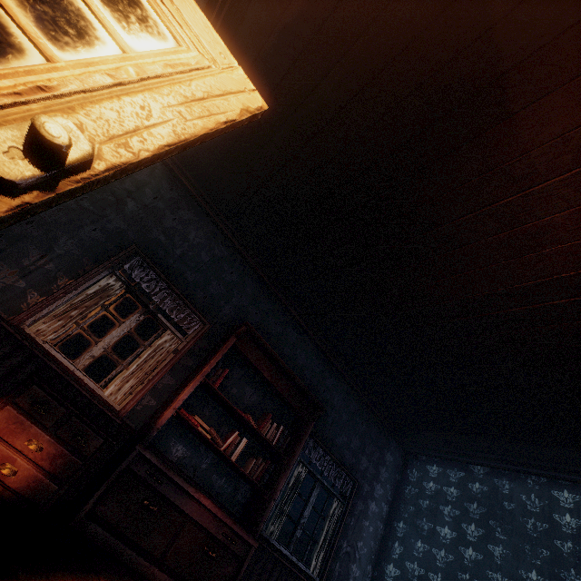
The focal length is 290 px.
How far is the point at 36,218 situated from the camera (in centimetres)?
345

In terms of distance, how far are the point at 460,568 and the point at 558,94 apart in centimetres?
620

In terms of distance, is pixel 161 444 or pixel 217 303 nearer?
pixel 161 444

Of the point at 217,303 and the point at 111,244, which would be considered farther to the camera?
the point at 217,303

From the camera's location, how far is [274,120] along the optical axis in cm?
348

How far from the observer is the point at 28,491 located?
2.35 metres

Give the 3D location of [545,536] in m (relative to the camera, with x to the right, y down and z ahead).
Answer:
(3.64, 3.52, 4.15)

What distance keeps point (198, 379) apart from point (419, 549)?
16.0 feet

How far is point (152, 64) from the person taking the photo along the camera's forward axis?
3.94 ft

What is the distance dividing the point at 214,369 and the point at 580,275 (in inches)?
168

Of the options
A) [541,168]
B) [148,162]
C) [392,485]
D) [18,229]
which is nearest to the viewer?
[148,162]

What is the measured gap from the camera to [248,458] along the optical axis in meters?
4.18

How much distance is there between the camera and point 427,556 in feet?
15.8

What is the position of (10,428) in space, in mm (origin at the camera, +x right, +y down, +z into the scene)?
(-2290, 1132, 2375)

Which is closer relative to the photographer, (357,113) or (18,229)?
(357,113)

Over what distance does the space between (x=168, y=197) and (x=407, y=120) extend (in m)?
3.52

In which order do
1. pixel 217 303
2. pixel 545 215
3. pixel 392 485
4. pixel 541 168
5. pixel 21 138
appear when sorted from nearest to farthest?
pixel 21 138 → pixel 541 168 → pixel 545 215 → pixel 217 303 → pixel 392 485

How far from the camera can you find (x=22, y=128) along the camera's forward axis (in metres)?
0.84

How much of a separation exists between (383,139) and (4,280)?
431 cm

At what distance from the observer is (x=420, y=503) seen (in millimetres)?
5500

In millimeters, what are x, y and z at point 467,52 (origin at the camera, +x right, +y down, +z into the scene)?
(1409, -1902, 2318)

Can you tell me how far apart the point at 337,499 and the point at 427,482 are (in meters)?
2.02

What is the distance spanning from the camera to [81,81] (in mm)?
1006
